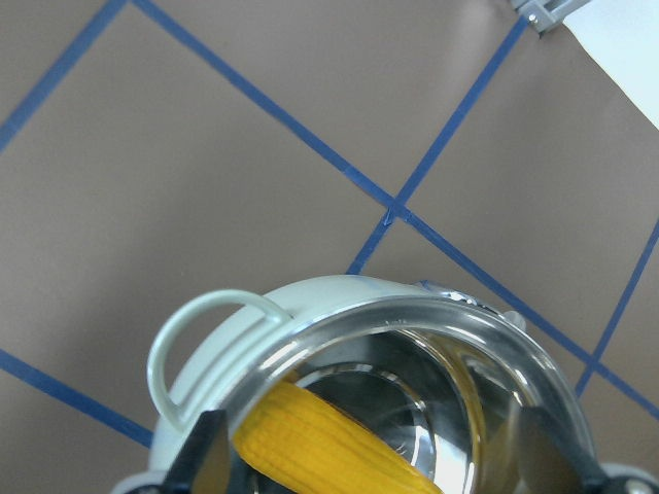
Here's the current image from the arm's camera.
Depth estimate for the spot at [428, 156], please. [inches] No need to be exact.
It's 15 inches away.

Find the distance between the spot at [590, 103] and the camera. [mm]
About 444 millimetres.

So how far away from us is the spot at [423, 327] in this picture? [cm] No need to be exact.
Somewhere near 25 centimetres.

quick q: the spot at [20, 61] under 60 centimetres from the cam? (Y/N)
Y

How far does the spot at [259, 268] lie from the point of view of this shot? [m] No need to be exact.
Around 0.35 metres.

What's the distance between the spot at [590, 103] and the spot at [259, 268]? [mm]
It's about 344 millimetres.

